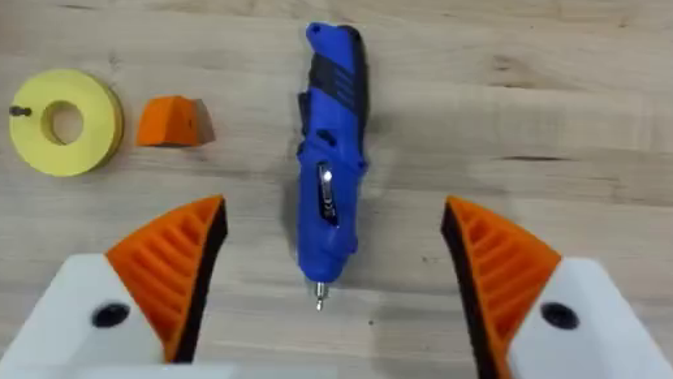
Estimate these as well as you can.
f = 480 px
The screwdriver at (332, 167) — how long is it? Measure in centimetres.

20 centimetres or so.

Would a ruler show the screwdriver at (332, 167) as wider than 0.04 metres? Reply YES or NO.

YES

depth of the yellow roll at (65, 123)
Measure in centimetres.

41 centimetres, roughly.

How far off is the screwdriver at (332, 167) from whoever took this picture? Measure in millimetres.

Maybe 372 millimetres.

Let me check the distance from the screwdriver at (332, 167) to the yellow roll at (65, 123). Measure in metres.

About 0.24 metres, straight-line.

